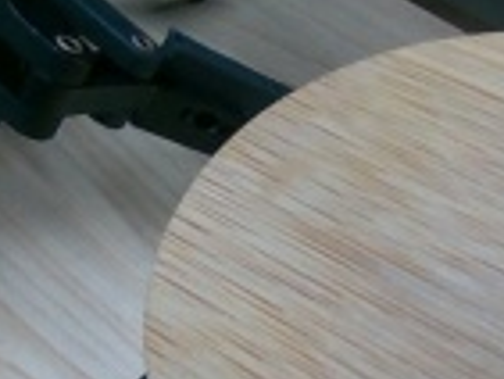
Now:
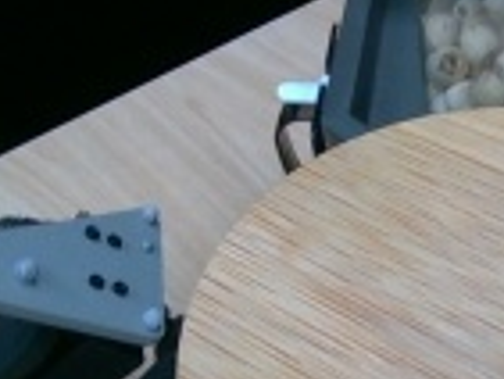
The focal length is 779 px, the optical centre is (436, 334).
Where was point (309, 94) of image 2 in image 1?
out of view
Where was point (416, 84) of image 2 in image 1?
out of view
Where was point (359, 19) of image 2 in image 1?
out of view
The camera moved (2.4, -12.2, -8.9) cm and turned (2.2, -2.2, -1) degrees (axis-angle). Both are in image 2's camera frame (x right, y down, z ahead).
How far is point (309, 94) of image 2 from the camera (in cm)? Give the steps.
Match in image 1: out of view, so can't triangulate
Depth by eye ≈ 30.4 cm
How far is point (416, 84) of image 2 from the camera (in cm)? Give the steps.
Match in image 1: out of view, so can't triangulate
Depth by eye ≈ 28.0 cm
